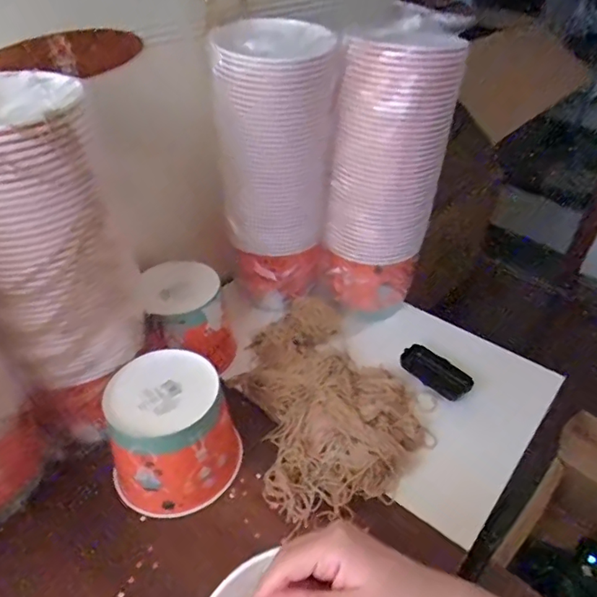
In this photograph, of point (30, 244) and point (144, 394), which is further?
point (144, 394)

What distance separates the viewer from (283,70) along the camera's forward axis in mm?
615

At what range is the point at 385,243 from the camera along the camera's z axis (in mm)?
777

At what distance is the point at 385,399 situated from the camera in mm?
665

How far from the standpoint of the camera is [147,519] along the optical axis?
58.8cm

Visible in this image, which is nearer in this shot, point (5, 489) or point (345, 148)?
point (5, 489)

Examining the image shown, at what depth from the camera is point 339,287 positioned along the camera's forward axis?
0.807m

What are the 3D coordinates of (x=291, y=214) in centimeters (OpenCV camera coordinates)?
(-1.0, -12.7, 75.0)

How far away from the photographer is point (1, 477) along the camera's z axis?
0.577 m

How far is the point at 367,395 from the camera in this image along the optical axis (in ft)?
2.186

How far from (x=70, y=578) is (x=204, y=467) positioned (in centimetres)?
17.6

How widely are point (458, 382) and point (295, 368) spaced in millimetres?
265

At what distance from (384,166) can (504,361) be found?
0.383 metres

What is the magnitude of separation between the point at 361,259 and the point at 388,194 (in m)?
0.116

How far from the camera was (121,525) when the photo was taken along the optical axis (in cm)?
58.0

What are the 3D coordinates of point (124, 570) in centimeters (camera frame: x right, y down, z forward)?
(-19.1, 29.8, 54.2)

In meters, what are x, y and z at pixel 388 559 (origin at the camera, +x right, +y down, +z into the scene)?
(0.058, 0.168, 0.318)

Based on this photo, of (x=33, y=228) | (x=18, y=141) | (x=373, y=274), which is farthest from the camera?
(x=373, y=274)

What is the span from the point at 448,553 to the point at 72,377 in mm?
491

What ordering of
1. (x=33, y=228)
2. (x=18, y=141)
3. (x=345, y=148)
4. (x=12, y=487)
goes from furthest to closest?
(x=345, y=148)
(x=12, y=487)
(x=33, y=228)
(x=18, y=141)

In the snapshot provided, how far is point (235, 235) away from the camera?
2.615ft

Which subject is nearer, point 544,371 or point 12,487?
point 12,487

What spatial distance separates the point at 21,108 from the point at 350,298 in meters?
0.525
